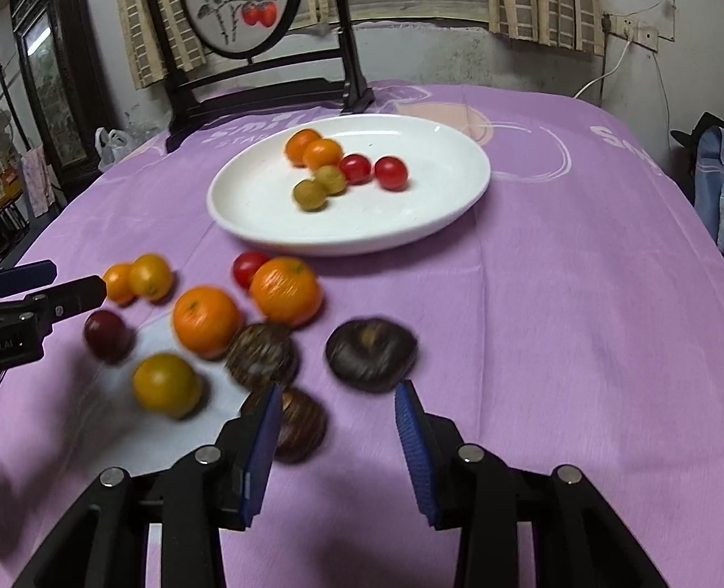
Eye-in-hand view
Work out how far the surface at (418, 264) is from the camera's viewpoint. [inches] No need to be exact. The surface at (418, 264) sits about 9in away.
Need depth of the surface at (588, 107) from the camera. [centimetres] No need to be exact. About 42cm.
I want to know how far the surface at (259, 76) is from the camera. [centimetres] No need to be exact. Somewhere near 101cm.
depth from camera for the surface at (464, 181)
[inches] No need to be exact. About 11in from the camera.
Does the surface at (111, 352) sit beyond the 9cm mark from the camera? yes
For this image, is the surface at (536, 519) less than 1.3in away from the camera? no
